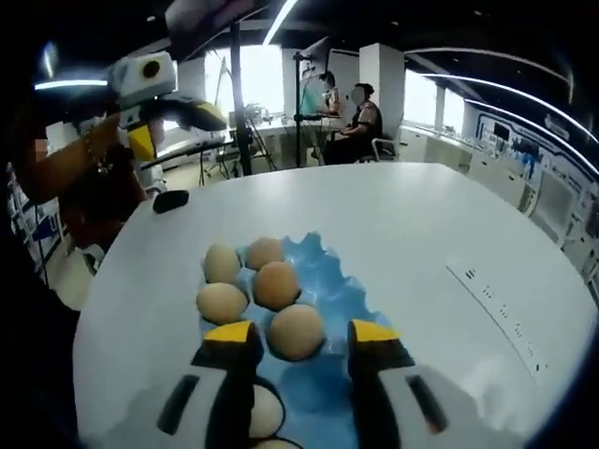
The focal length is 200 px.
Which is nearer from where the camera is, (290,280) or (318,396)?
(318,396)

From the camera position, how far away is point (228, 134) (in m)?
0.60

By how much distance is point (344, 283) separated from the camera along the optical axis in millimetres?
175

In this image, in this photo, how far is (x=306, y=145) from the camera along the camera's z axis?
80.12 inches

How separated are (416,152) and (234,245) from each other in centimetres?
305.8

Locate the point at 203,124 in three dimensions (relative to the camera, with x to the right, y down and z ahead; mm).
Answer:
(-103, -110, 164)

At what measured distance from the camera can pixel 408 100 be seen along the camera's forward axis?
368.5 centimetres

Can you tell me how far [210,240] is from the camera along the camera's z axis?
0.918ft

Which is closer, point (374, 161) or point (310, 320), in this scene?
point (310, 320)

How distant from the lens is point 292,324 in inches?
4.72

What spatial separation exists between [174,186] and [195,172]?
23.99 inches

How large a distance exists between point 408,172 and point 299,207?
0.42m

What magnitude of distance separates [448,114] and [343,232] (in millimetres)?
6589

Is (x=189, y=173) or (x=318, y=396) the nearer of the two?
(x=318, y=396)

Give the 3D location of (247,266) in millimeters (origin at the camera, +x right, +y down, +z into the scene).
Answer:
(-56, 36, 192)

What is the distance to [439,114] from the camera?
3.93m

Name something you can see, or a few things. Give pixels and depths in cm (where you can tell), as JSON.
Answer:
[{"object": "pale egg", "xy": [266, 412]}, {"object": "blue egg tray", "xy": [342, 304], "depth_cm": 16.4}]

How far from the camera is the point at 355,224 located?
30.9 centimetres
